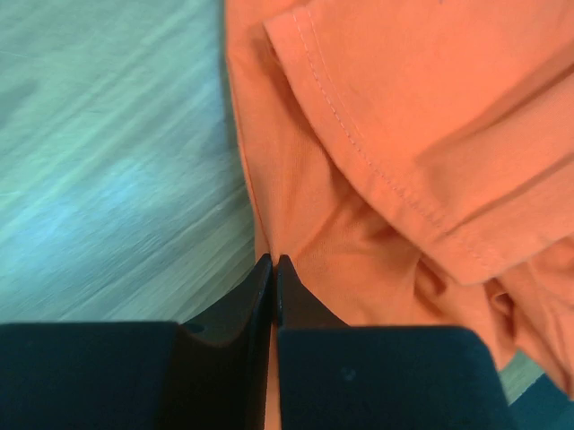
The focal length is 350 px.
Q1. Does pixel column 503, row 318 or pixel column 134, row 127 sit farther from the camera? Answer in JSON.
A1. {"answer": "pixel column 503, row 318"}

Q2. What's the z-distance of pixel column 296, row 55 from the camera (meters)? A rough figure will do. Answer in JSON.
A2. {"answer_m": 0.15}

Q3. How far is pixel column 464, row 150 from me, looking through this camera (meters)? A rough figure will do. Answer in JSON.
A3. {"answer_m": 0.18}

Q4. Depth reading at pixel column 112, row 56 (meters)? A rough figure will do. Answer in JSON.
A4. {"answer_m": 0.15}

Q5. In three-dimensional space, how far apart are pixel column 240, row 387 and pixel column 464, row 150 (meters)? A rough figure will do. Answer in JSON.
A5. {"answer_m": 0.17}

